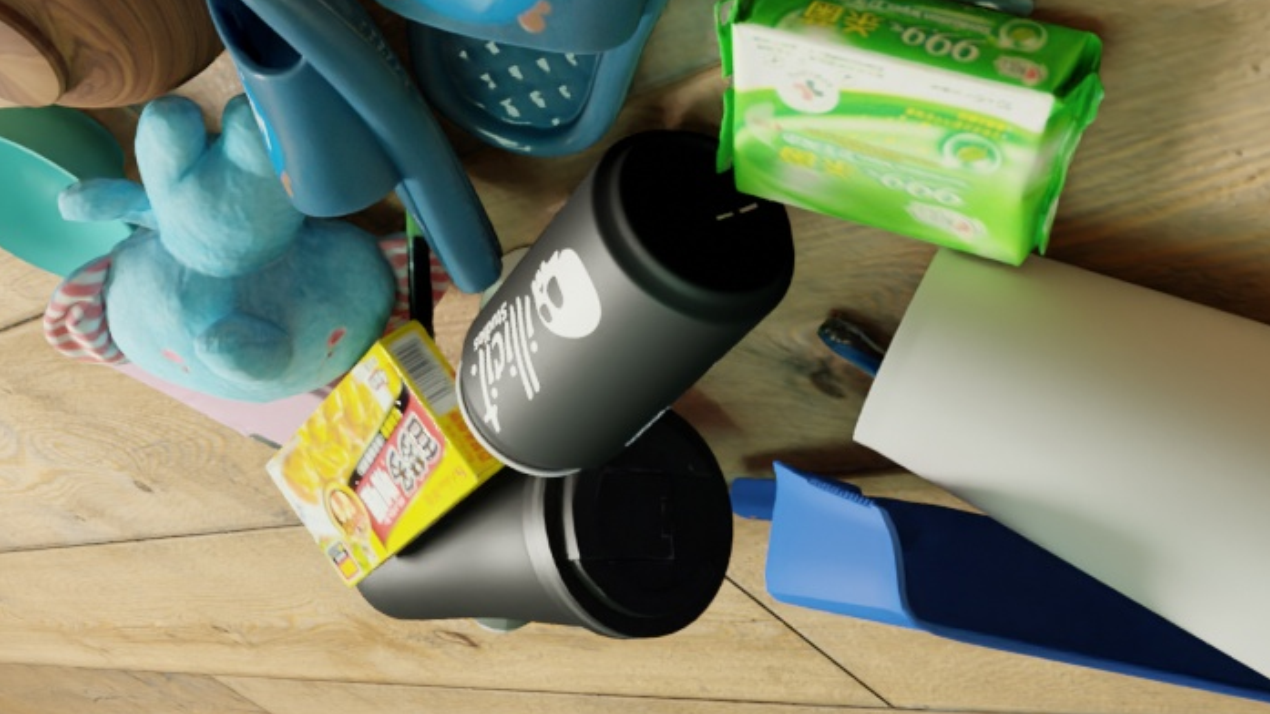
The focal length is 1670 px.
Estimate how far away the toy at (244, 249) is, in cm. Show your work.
Edge pixels: (54, 293), (398, 293)
True span parallel to the image plane ≈ 14.7 cm
Span in the image = 398 - 54 = 344 px
Depth = focal length · true span / span in the image = 1670 · 14.7 / 344 = 71.4 cm
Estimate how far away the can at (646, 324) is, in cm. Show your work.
Edge pixels: (731, 178), (481, 442)
True span parallel to the image plane ≈ 13.7 cm
Span in the image = √((731 - 481)² + (442 - 178)²) = 364 px
Depth = focal length · true span / span in the image = 1670 · 13.7 / 364 = 62.9 cm
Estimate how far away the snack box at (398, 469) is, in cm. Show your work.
Edge pixels: (287, 502), (452, 370)
True span parallel to the image plane ≈ 9.8 cm
Span in the image = √((452 - 287)² + (502 - 370)²) = 211 px
Depth = focal length · true span / span in the image = 1670 · 9.8 / 211 = 77.6 cm
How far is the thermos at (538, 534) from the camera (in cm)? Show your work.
Edge pixels: (367, 603), (727, 481)
True span parallel to the image plane ≈ 18.4 cm
Span in the image = √((727 - 367)² + (603 - 481)²) = 380 px
Depth = focal length · true span / span in the image = 1670 · 18.4 / 380 = 80.9 cm
